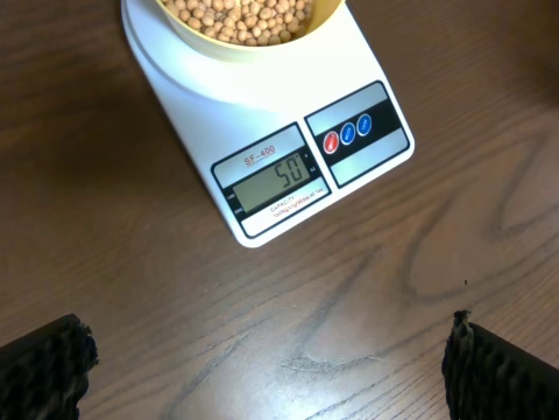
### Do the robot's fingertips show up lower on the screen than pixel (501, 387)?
No.

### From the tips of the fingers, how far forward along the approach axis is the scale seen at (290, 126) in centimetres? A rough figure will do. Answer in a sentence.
Along where the gripper points, the separation between its tips and the scale seen at (290, 126) is 18 cm.

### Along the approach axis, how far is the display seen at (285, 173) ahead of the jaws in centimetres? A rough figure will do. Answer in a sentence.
The forward distance from the fingertips along the gripper's pointing direction to the display seen at (285, 173) is 17 cm.

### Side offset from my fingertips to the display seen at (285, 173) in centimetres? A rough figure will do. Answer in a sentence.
In the left-right direction, the display seen at (285, 173) is displaced from the claw by 1 cm right.

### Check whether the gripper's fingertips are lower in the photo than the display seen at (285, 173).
Yes.

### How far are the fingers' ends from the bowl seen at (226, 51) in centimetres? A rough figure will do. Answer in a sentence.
The separation between the fingertips and the bowl seen at (226, 51) measures 16 cm.

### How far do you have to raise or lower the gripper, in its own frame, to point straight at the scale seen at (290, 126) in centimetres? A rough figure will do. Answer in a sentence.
Seen from the wrist camera, the scale seen at (290, 126) sits off the gripper axis vertically, at 1 cm up.

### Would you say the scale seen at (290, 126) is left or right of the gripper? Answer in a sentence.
Relative to the end effector, the scale seen at (290, 126) falls on the right.

